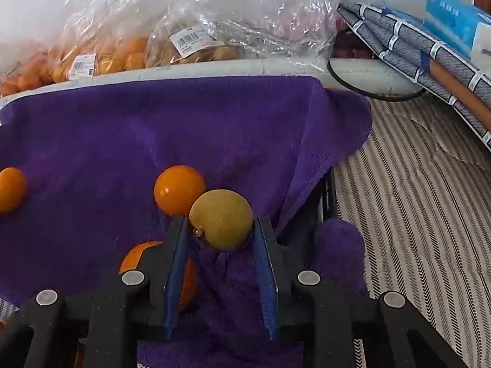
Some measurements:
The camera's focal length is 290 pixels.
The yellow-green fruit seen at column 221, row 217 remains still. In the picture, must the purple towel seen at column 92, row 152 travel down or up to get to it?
down
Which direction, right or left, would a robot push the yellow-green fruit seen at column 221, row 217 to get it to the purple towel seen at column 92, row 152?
left
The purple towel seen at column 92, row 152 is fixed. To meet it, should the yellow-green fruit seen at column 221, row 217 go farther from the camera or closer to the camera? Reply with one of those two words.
farther
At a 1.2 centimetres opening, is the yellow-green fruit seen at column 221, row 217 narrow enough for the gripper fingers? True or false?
false
